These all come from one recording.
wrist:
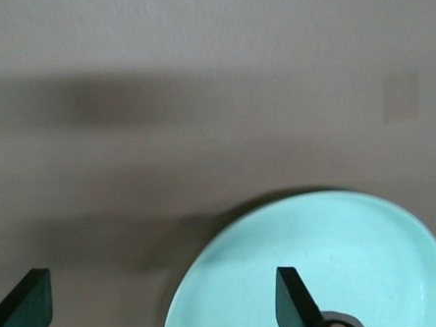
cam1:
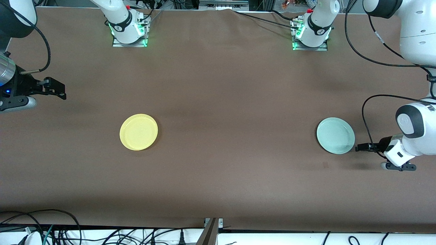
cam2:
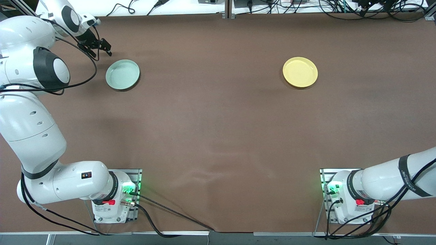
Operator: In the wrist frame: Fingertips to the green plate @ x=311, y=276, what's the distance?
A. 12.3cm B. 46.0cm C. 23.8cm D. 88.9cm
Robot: A.
